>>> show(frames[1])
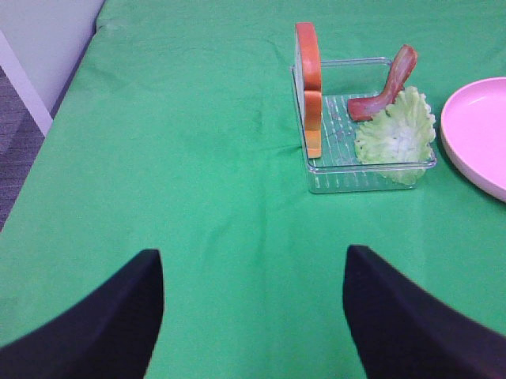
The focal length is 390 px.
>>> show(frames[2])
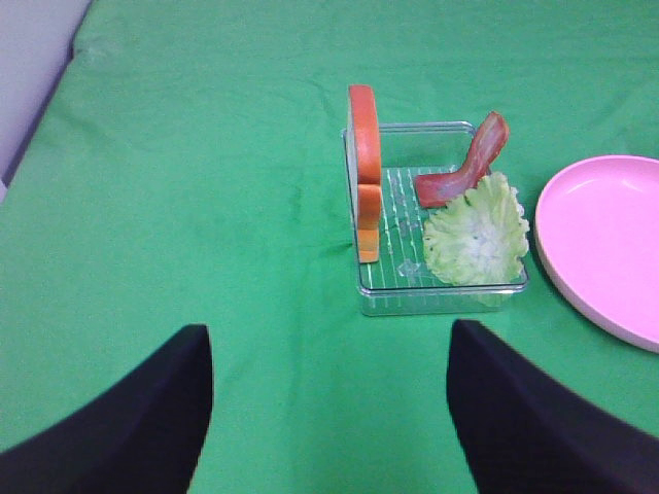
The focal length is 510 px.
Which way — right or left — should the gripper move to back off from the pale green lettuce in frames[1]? left
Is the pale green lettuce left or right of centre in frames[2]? right
